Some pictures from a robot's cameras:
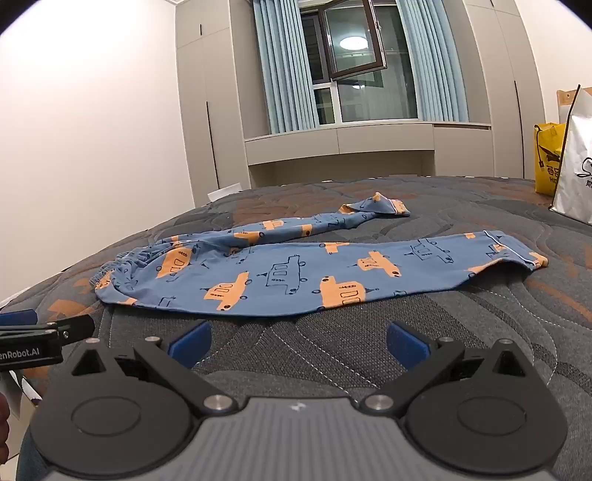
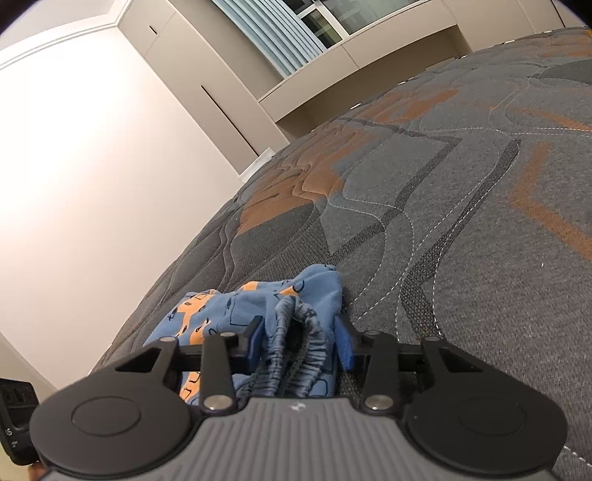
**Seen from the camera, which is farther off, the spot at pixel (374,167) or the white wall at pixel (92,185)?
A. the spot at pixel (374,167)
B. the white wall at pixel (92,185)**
B

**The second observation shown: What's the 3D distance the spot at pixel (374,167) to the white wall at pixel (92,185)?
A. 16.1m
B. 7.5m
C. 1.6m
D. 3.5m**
C

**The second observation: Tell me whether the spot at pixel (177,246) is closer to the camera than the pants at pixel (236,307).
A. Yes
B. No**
B

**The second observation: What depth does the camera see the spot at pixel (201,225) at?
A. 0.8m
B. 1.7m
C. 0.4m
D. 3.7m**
B

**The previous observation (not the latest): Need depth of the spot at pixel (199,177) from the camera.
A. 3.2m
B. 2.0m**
B

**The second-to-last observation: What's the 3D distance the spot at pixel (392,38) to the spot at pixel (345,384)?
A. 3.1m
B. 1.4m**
A

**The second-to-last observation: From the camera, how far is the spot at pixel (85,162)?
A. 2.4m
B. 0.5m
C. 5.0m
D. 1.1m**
D

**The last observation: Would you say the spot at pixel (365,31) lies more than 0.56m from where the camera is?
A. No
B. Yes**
B

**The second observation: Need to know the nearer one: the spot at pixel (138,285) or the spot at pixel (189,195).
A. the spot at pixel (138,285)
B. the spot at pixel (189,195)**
A

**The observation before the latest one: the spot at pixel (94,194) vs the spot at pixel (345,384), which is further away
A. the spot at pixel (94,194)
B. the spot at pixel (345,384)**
A

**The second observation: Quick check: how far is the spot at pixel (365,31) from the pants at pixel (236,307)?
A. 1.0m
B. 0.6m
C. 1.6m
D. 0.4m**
C

